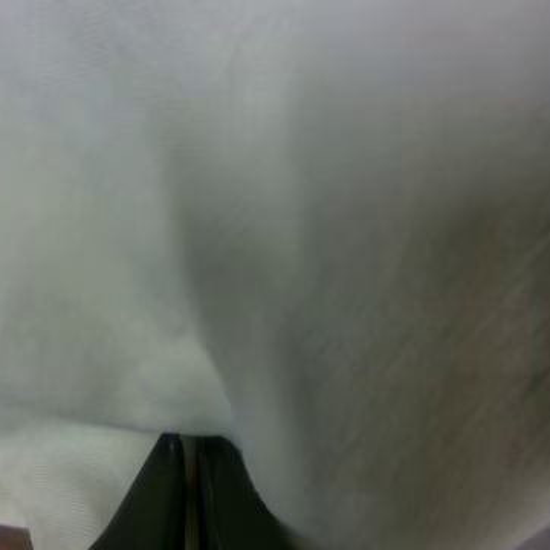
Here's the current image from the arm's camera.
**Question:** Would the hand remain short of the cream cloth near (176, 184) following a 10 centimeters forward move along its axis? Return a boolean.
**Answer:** false

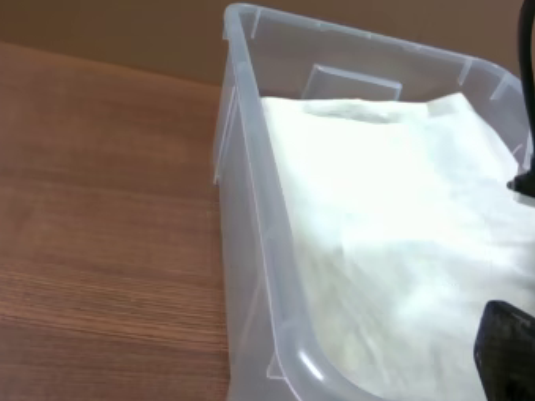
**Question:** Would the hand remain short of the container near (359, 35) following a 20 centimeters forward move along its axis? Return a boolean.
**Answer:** true

